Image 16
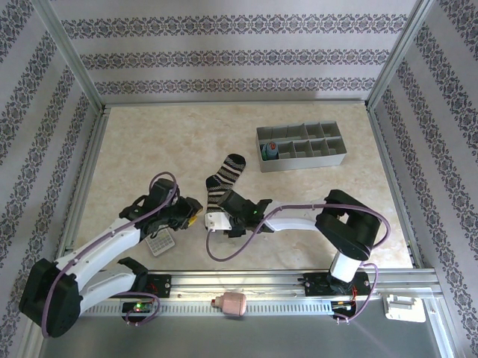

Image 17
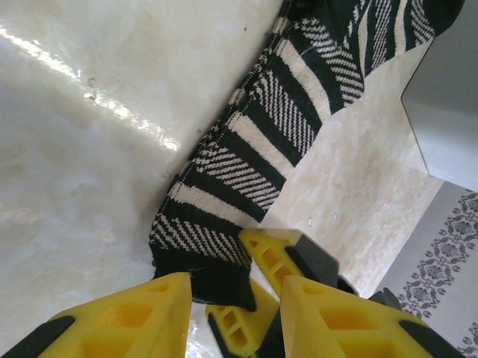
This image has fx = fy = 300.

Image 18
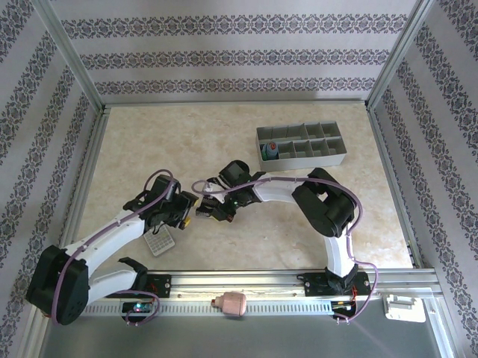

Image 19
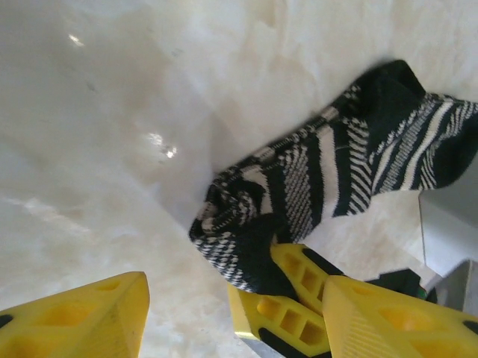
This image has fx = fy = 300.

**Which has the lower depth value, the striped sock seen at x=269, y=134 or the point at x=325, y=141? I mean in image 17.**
The striped sock seen at x=269, y=134.

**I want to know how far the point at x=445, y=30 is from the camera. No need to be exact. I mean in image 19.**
187 millimeters.

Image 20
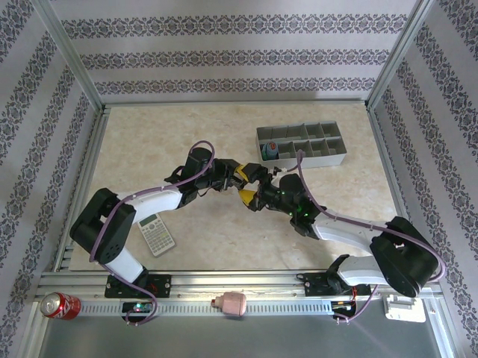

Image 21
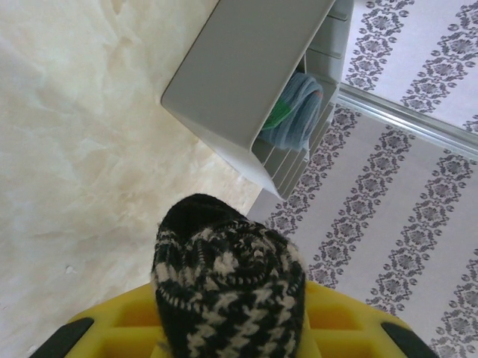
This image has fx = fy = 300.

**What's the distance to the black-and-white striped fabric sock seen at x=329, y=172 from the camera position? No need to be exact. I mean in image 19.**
173 millimeters.

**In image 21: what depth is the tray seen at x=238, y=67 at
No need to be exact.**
199 millimeters.

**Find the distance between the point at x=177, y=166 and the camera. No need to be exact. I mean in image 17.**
156 millimeters.

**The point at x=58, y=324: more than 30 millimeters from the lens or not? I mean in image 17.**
Yes.

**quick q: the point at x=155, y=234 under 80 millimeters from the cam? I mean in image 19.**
No.

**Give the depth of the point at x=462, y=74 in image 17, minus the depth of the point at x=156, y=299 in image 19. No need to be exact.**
105 millimeters.

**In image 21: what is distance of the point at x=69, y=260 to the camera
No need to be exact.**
215 millimeters.

